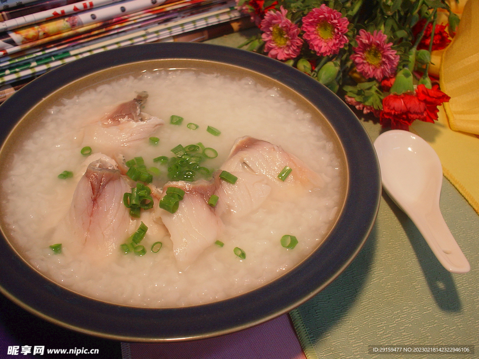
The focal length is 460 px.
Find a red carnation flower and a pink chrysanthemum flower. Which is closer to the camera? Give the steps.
Red carnation flower: at (412, 107), depth ≈ 37.2 cm
Pink chrysanthemum flower: at (280, 35), depth ≈ 41.9 cm
Compare the depths: 37.2 < 41.9
Answer: red carnation flower
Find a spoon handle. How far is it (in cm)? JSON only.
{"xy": [440, 240], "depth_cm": 31.6}
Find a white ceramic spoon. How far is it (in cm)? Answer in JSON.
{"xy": [419, 191], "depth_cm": 35.4}
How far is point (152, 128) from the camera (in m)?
0.359
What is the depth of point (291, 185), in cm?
32.3
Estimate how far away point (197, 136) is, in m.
0.364
